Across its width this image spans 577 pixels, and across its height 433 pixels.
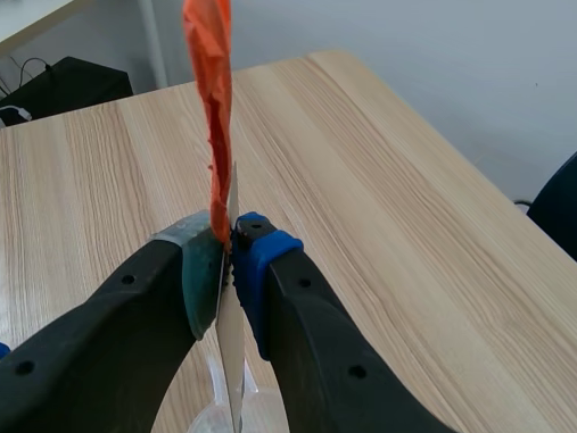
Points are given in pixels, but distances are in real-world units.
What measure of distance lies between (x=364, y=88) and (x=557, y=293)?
1.304 ft

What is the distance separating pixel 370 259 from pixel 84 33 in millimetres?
1023

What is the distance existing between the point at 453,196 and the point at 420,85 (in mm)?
461

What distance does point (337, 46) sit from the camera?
38.10 inches

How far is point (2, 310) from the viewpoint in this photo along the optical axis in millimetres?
430

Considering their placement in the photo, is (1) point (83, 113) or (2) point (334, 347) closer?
(2) point (334, 347)

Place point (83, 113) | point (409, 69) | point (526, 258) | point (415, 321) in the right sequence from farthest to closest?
point (409, 69) > point (83, 113) > point (526, 258) > point (415, 321)

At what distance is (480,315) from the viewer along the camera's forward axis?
1.465 ft

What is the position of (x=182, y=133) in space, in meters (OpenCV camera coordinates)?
(-0.146, -0.114, 0.609)

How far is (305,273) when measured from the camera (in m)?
0.094

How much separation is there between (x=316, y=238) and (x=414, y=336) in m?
0.148

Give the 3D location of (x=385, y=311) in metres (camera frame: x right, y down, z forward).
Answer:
(0.096, 0.095, 0.447)

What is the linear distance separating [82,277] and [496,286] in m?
0.433

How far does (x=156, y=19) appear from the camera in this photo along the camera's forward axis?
1.104m

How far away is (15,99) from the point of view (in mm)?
1009

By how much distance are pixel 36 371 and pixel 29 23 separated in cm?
91.0

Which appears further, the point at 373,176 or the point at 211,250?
the point at 373,176

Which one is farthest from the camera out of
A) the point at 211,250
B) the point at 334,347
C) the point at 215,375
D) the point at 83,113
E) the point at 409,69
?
the point at 409,69

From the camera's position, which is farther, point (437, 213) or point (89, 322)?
point (437, 213)

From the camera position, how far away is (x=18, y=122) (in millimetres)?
979

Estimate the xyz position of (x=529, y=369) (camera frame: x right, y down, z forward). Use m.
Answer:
(0.221, 0.141, 0.411)

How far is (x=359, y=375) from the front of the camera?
6.7 cm

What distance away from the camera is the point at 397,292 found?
46.1 cm
